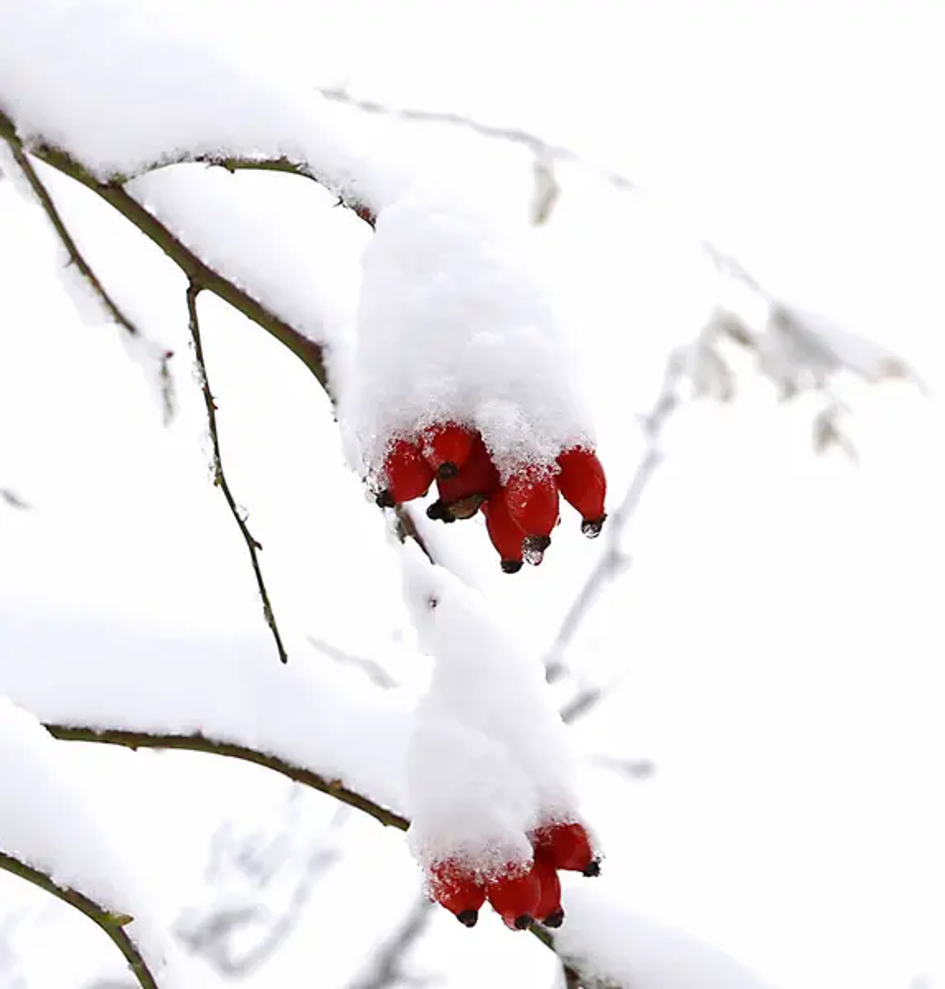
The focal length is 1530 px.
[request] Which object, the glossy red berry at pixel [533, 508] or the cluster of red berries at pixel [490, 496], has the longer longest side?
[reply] The cluster of red berries
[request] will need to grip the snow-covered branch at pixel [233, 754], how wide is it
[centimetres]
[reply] 0.3 cm
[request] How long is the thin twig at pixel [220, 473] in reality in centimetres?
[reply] 8.7 cm
